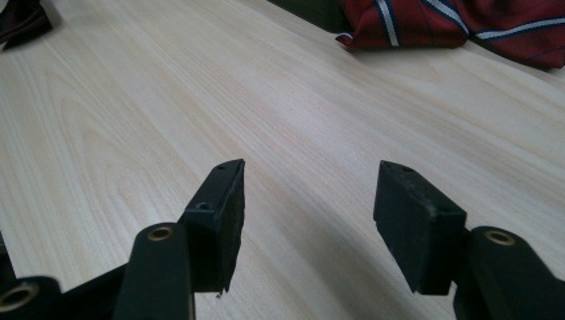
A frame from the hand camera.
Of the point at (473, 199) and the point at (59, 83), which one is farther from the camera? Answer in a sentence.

It's the point at (59, 83).

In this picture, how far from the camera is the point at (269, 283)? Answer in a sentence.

I'd estimate 131 millimeters.

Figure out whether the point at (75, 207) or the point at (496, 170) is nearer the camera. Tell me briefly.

The point at (496, 170).

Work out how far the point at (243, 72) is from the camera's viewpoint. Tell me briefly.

Maybe 190 millimeters.

